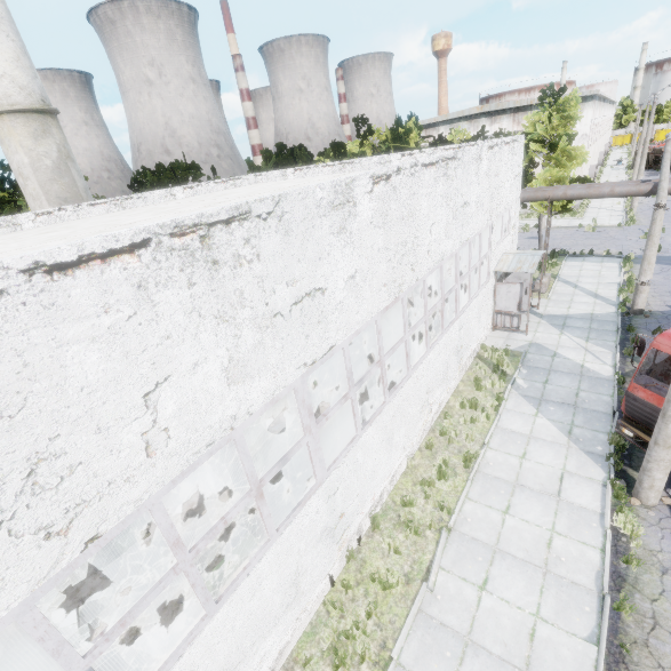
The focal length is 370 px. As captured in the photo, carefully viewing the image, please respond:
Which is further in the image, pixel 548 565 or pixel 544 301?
pixel 544 301

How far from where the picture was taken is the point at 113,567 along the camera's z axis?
920cm

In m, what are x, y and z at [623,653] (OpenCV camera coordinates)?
(5.02, 5.52, 6.22)

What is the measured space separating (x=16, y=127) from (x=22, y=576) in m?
21.6

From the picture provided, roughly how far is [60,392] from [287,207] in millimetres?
3551

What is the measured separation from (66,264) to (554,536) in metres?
10.2

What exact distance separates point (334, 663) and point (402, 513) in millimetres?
3417

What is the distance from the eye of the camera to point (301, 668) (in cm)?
683

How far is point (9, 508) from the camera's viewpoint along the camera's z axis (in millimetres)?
3205

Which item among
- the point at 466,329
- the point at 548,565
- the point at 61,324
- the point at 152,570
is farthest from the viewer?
the point at 466,329

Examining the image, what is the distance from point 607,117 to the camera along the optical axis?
57.1 meters

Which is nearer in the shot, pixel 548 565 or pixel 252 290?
pixel 252 290

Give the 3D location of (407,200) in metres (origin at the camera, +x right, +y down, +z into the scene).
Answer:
(1.65, -3.08, 8.30)

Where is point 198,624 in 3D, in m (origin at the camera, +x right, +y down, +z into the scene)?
(-1.92, 4.05, 5.18)

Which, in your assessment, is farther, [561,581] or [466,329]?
[466,329]

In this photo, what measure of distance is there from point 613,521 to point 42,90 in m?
27.5

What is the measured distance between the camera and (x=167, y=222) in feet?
12.9

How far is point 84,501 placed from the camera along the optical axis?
368cm

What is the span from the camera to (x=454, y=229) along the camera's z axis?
36.2 feet

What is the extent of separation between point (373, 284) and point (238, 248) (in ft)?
11.5

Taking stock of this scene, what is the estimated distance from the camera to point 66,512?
11.7 ft

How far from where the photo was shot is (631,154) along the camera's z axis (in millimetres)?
66294

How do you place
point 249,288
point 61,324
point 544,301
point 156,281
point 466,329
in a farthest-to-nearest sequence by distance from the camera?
point 544,301, point 466,329, point 249,288, point 156,281, point 61,324
